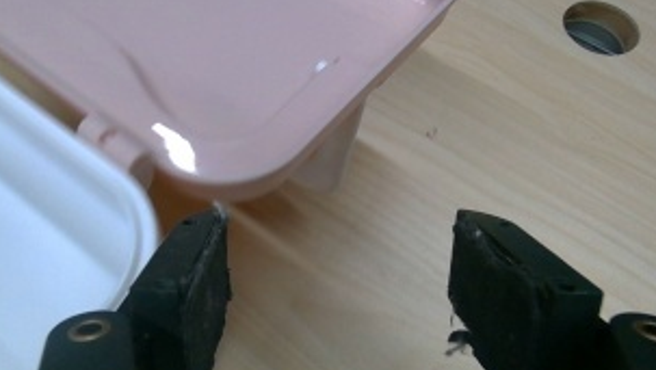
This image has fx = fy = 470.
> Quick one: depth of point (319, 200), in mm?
257 mm.
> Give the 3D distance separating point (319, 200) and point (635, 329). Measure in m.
0.196 m.
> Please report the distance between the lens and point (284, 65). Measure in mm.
203 mm.
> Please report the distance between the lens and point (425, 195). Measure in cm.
26.2 cm.
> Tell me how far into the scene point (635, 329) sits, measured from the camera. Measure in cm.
6.7 cm.
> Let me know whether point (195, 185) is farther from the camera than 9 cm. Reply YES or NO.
YES.
